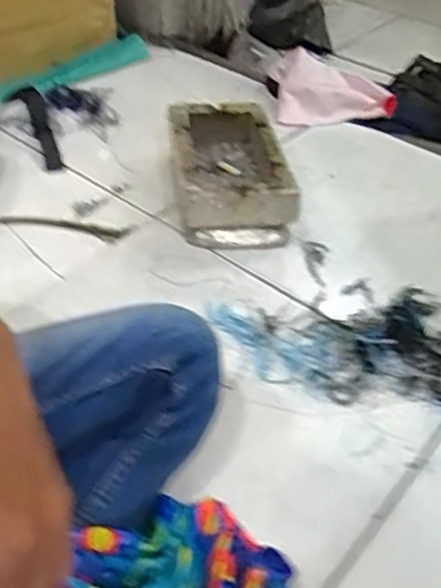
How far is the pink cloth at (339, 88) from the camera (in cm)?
106.5
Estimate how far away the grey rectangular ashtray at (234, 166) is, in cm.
83.5
